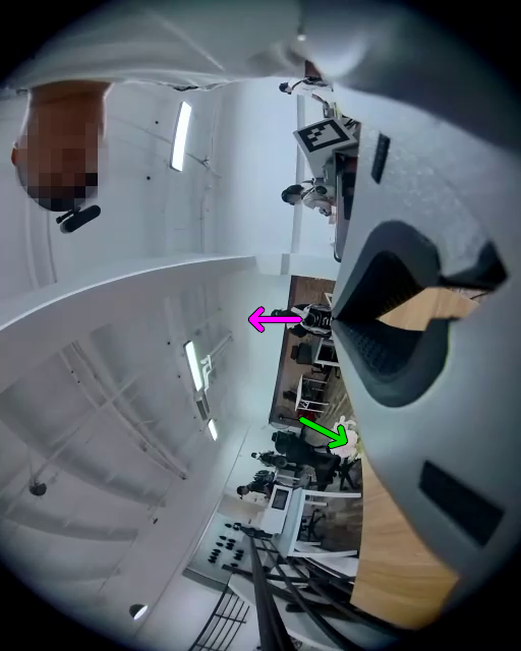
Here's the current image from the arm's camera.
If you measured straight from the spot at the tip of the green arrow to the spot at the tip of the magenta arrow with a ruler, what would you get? 338 cm
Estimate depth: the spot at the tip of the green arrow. 33 cm
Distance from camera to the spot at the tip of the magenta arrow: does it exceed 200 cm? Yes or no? Yes
